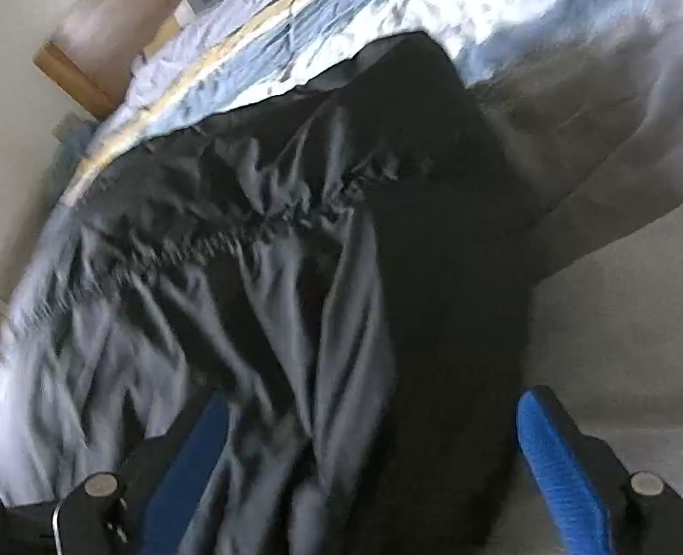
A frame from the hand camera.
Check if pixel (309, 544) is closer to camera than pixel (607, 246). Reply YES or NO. YES
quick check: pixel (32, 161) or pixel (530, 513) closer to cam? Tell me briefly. pixel (530, 513)
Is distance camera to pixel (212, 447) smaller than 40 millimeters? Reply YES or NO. NO
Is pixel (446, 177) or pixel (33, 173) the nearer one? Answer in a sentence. Pixel (446, 177) is closer.
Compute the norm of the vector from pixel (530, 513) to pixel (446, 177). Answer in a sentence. I'd say 152 millimeters.
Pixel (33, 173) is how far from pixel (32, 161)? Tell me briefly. Around 61 millimeters.
